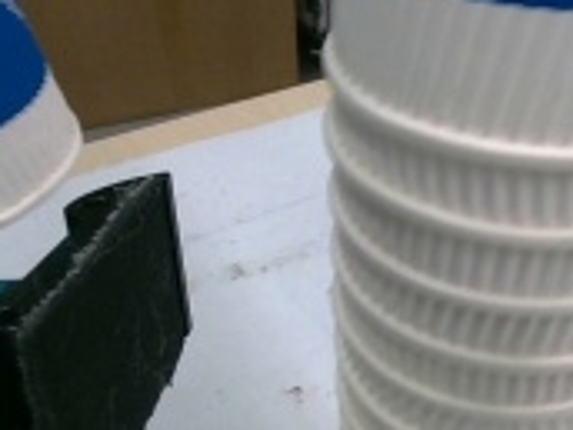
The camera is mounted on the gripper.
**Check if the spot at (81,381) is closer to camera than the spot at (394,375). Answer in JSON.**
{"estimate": true}

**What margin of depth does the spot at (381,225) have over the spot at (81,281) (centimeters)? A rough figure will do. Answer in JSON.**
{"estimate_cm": 5}

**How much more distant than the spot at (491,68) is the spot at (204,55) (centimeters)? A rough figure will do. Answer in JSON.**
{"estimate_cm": 199}

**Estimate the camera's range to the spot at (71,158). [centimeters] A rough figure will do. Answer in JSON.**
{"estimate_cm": 21}

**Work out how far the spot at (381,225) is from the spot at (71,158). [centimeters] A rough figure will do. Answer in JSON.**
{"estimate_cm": 11}

